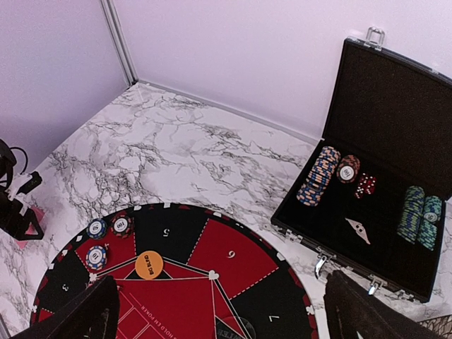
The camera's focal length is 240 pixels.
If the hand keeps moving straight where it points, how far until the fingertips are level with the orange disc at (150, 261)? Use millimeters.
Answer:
About 199 millimeters
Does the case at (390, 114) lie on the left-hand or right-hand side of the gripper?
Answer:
Right
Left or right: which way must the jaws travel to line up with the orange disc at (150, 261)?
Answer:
Left
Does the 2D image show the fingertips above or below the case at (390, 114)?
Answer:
Below
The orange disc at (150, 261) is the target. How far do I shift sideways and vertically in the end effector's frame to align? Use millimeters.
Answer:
113 millimeters to the left, 207 millimeters down
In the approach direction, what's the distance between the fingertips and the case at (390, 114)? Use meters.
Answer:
About 0.271 meters
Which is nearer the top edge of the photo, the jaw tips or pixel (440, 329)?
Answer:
The jaw tips
